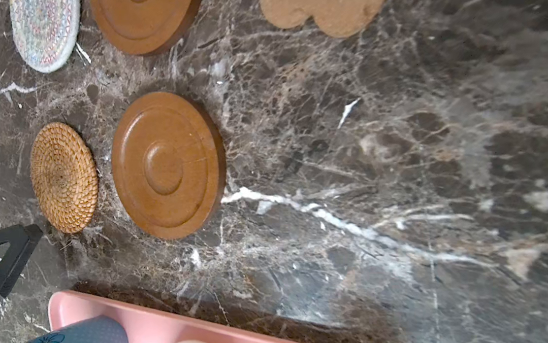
Input: What is the distance between the camera and the spot at <410, 270>?
Output: approx. 205 mm
Input: Which object, the spot at <320, 60> or the spot at <179, 260>, has more distance to the camera?
Output: the spot at <179, 260>
Input: What is the depth value of the spot at <417, 222>?
Output: approx. 202 mm
Input: I'm trying to figure out if the spot at <234, 255> or the spot at <11, 96> is closer to the camera. Which?
Output: the spot at <234, 255>
